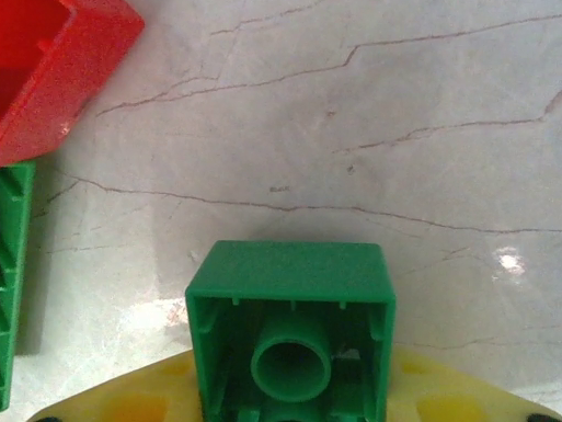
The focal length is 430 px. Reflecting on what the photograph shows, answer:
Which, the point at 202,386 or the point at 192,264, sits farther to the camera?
the point at 192,264

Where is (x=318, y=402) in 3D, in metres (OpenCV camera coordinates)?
(0.007, 0.035, 0.078)

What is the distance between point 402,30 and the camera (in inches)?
2.83

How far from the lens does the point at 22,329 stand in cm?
10.7

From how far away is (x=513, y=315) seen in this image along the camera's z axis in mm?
86

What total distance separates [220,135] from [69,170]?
0.034 m

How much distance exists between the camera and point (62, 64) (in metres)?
0.062

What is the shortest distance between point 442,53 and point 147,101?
0.178 feet

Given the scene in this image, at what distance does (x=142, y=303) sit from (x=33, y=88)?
54 mm

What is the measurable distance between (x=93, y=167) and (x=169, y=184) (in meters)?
0.017

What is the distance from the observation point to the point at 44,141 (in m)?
0.077

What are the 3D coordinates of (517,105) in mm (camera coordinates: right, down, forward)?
(41, -18, 73)

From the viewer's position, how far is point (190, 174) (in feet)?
0.284

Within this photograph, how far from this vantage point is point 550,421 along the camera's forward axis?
6.1 centimetres

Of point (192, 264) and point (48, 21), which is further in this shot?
point (192, 264)

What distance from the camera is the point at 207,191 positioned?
8.7cm

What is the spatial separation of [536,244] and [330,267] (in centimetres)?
4.1

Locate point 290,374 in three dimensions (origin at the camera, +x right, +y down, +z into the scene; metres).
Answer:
(0.002, 0.029, 0.076)

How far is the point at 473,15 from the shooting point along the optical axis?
0.069 meters

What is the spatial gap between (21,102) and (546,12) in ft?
0.268
